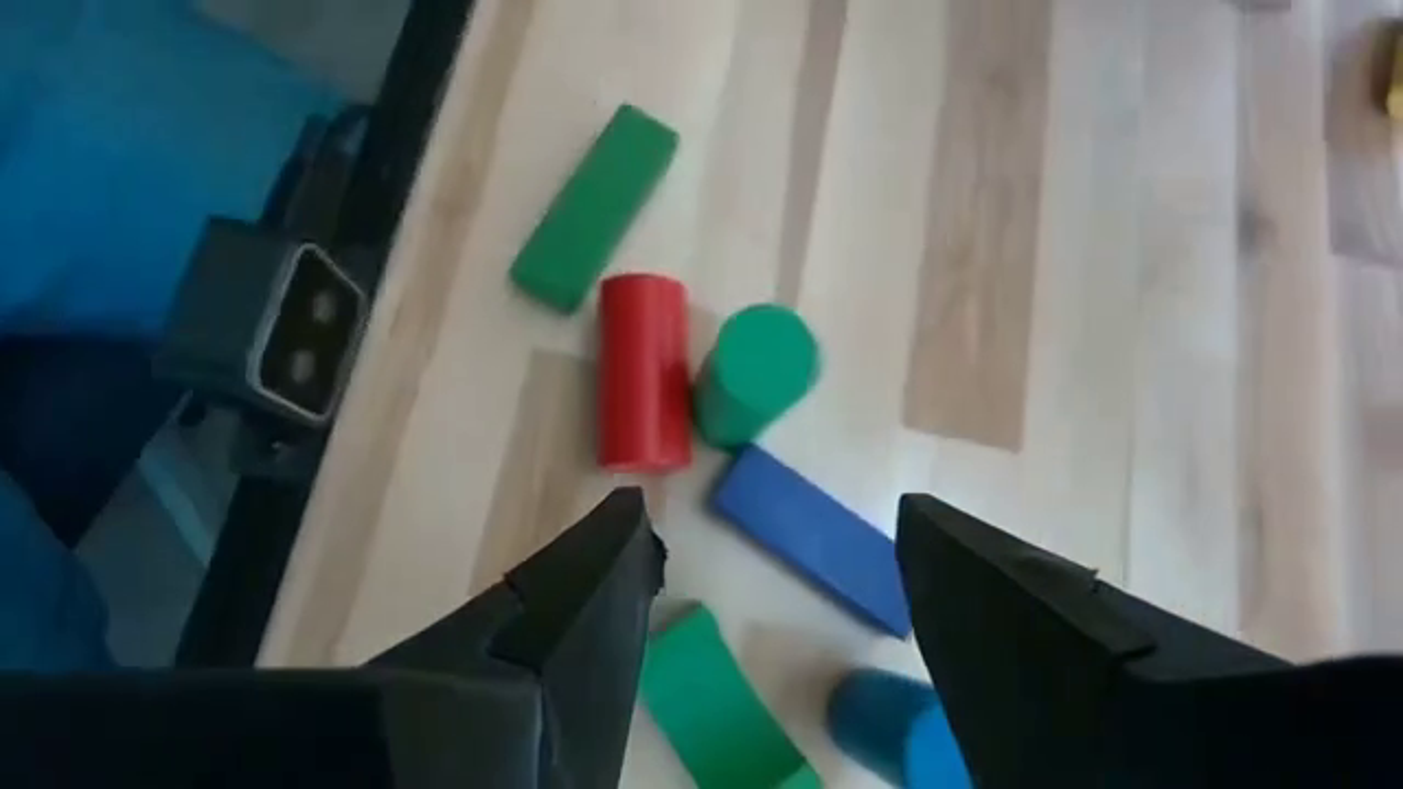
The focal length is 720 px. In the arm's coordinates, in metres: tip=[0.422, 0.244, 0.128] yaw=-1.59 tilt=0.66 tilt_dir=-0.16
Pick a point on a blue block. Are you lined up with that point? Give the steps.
Blue block: at (768, 500)
Where the gripper would land if it went straight down: (703, 569)
Gap right in the picture ≈ 0.019 m
Gap up in the picture ≈ 0.019 m
Picture right, in the arm's axes = (cos(yaw), sin(yaw)) = (cos(-1.59), sin(-1.59)) = (-0.019, -1.000)
Picture up, in the arm's axes = (-sin(yaw), cos(yaw)) = (1.000, -0.019)
Move = gap right × picture right + gap up × picture up = 0.019 × (-0.019, -1.000) + 0.019 × (1.000, -0.019) = (0.019, -0.019) m
Goal = tip + move = (0.422, 0.244) + (0.019, -0.019) = (0.441, 0.225) m
Length of the move = √(0.019² + (-0.019)²) = 0.027 m
Lined up (within 0.02 m)? 0.027 ≥ 0.02, so no
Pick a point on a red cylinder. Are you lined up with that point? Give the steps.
Red cylinder: at (645, 397)
Where the gripper would land if it went straight down: (703, 569)
Gap right in the picture ≈ -0.021 m
Gap up in the picture ≈ 0.048 m
Picture right, in the arm's axes = (cos(yaw), sin(yaw)) = (cos(-1.59), sin(-1.59)) = (-0.019, -1.000)
Picture up, in the arm's axes = (-sin(yaw), cos(yaw)) = (1.000, -0.019)
Move = gap right × picture right + gap up × picture up = -0.021 × (-0.019, -1.000) + 0.048 × (1.000, -0.019) = (0.048, 0.020) m
Goal = tip + move = (0.422, 0.244) + (0.048, 0.020) = (0.470, 0.264) m
Length of the move = √(0.048² + 0.020²) = 0.052 m
Lined up (within 0.02 m)? 0.052 ≥ 0.02, so no
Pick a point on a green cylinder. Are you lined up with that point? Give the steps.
Green cylinder: at (757, 375)
Where the gripper would land if it went straight down: (703, 569)
Gap right in the picture ≈ 0.008 m
Gap up in the picture ≈ 0.045 m
Picture right, in the arm's axes = (cos(yaw), sin(yaw)) = (cos(-1.59), sin(-1.59)) = (-0.019, -1.000)
Picture up, in the arm's axes = (-sin(yaw), cos(yaw)) = (1.000, -0.019)
Move = gap right × picture right + gap up × picture up = 0.008 × (-0.019, -1.000) + 0.045 × (1.000, -0.019) = (0.045, -0.009) m
Goal = tip + move = (0.422, 0.244) + (0.045, -0.009) = (0.467, 0.235) m
Length of the move = √(0.045² + (-0.009)²) = 0.046 m
Lined up (within 0.02 m)? 0.046 ≥ 0.02, so no
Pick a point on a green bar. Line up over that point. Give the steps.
Green bar: at (592, 211)
Where the gripper would land if it went straight down: (703, 569)
Gap right in the picture ≈ -0.040 m
Gap up in the picture ≈ 0.115 m
Picture right, in the arm's axes = (cos(yaw), sin(yaw)) = (cos(-1.59), sin(-1.59)) = (-0.019, -1.000)
Picture up, in the arm's axes = (-sin(yaw), cos(yaw)) = (1.000, -0.019)
Move = gap right × picture right + gap up × picture up = -0.040 × (-0.019, -1.000) + 0.115 × (1.000, -0.019) = (0.116, 0.038) m
Goal = tip + move = (0.422, 0.244) + (0.116, 0.038) = (0.538, 0.282) m
Length of the move = √(0.116² + 0.038²) = 0.122 m
Lined up already (within 0.02 m)? 0.122 ≥ 0.02, so no
